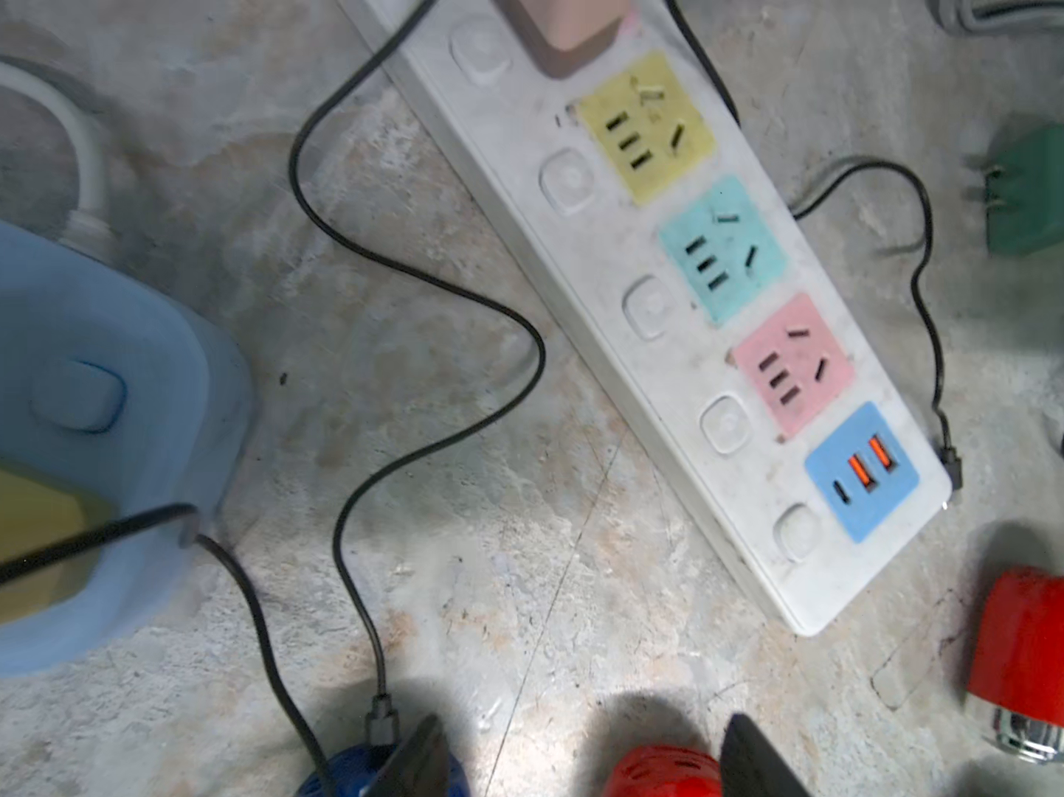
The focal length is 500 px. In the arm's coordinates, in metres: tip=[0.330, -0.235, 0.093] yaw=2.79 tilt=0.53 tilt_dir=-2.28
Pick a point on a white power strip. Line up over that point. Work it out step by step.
White power strip: pixel (690, 293)
Going straight down, the gripper lands at: (539, 610)
Offset right in the image: about 0.044 m
Offset up in the image: about 0.098 m
Image right, in the arm's axes = (cos(yaw), sin(yaw)) = (cos(2.79), sin(2.79)) = (-0.939, 0.344)
Image up, in the arm's axes = (-sin(yaw), cos(yaw)) = (-0.344, -0.939)
Move = offset right * image right + offset up * image up = 0.044 * (-0.939, 0.344) + 0.098 * (-0.344, -0.939) = (-0.075, -0.077) m
New position = tip + move = (0.330, -0.235) + (-0.075, -0.077) = (0.255, -0.312) m
Length of the move = sqrt((-0.075)^2 + (-0.077)^2) = 0.107 m
Lined up already (within 0.02 m)? 0.107 >= 0.02, so no
